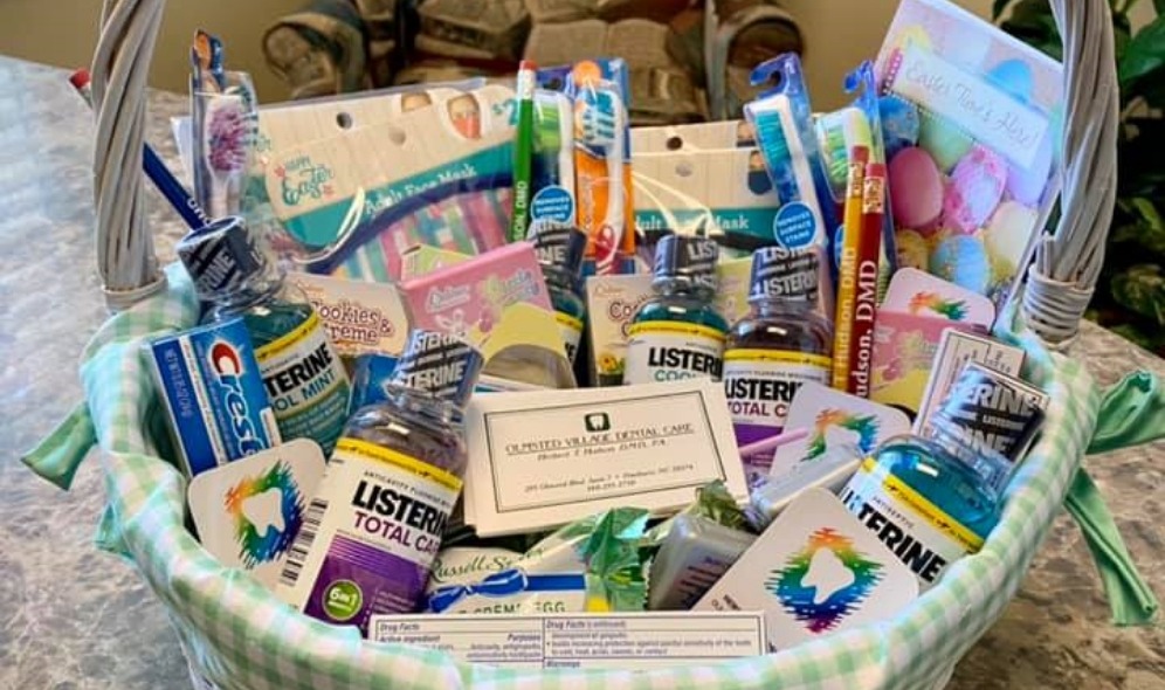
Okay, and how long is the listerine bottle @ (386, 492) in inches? 4.0 in
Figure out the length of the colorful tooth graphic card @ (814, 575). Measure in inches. 2.7 in
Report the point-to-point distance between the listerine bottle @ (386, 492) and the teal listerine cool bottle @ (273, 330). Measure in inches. 3.8 in
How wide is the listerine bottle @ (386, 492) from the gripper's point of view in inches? 1.7 in
